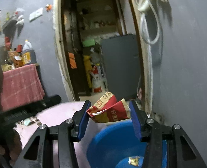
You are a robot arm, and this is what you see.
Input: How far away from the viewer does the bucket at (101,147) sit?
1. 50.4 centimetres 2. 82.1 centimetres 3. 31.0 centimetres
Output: 3. 31.0 centimetres
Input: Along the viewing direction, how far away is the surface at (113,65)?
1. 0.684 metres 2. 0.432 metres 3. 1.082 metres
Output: 3. 1.082 metres
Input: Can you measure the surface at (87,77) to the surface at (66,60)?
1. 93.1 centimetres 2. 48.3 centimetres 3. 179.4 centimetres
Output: 1. 93.1 centimetres
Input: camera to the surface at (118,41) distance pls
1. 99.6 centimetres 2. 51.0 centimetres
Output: 1. 99.6 centimetres
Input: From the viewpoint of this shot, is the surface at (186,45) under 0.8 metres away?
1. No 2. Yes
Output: 2. Yes
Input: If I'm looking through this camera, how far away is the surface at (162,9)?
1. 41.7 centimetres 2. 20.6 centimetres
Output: 1. 41.7 centimetres
